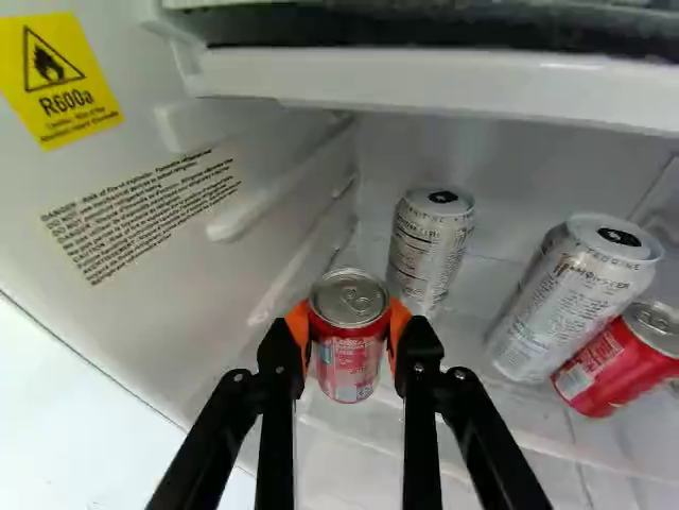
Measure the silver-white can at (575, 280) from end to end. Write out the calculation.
Real span ≈ 16.0 cm
Edges: (493, 364), (632, 224)
Apparent span = √((632 − 493)² + (364 − 224)²) = 197 px
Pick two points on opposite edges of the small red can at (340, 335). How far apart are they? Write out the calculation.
Real span ≈ 4.2 cm
Edges: (312, 335), (385, 335)
Apparent span = 385 − 312 = 73 px
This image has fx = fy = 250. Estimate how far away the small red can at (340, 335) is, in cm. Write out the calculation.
Depth = focal length × real span / apparent span = 250 × 4.2 / 73 = 14.4 cm
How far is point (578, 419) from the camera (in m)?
0.224
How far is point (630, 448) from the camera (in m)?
0.203
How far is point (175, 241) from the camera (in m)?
0.127
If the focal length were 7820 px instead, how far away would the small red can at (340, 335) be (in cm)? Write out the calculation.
Depth = focal length × real span / apparent span = 7820 × 4.2 / 73 = 449.9 cm
